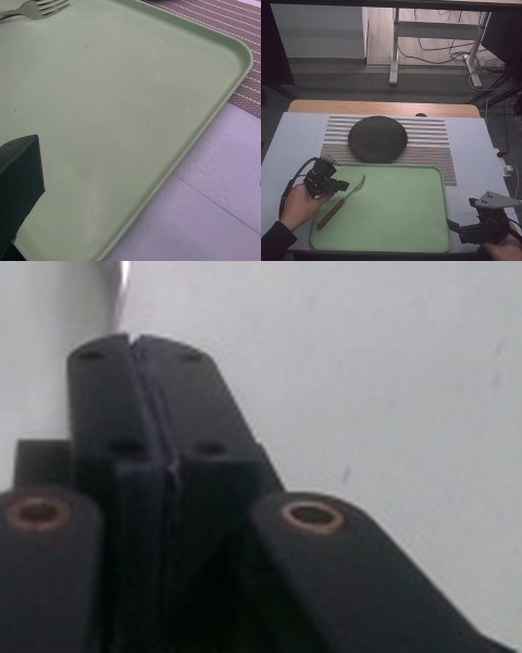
Q1. Identify whichever of the spot at pixel 320,595 and the spot at pixel 288,318 lies farther from the camera.
Options: the spot at pixel 288,318 | the spot at pixel 320,595
A1. the spot at pixel 288,318

Q2. Identify whichever of the spot at pixel 474,403 and the spot at pixel 61,640 lies farther from the camera.
Options: the spot at pixel 61,640 | the spot at pixel 474,403
A2. the spot at pixel 474,403

Q3. Identify whichever of the spot at pixel 219,588 and the spot at pixel 1,350 lies farther from the camera.
Options: the spot at pixel 1,350 | the spot at pixel 219,588
A3. the spot at pixel 1,350

Q4. What is the distance between the camera and the spot at pixel 173,532?
Options: 4.1 cm | 8.6 cm
A4. 8.6 cm

Q5. Calculate the distance from the spot at pixel 173,532 to the spot at pixel 219,588.
A5. 0.9 cm

Q6. I need the actual distance from the spot at pixel 1,350 to the spot at pixel 474,403, not the on-screen one.
Options: 5.8 cm | 11.2 cm
A6. 11.2 cm

